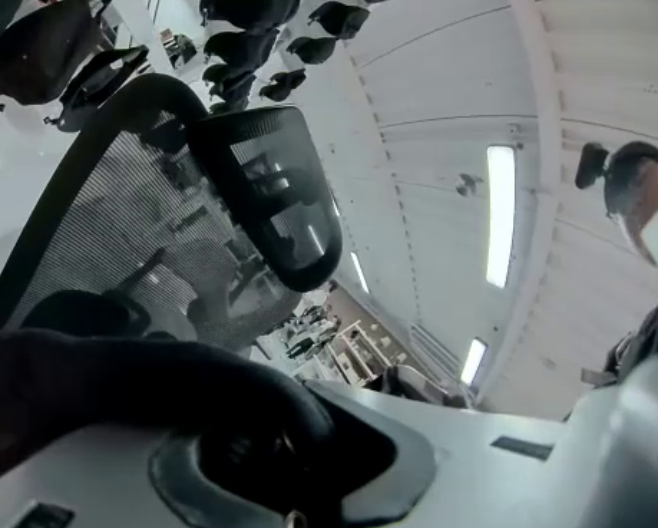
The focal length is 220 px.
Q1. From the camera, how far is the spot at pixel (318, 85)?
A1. It's about 9.2 feet away.

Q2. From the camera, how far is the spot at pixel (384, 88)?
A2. It's about 6.6 feet away.

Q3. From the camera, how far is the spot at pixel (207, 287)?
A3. It's about 1.1 feet away.

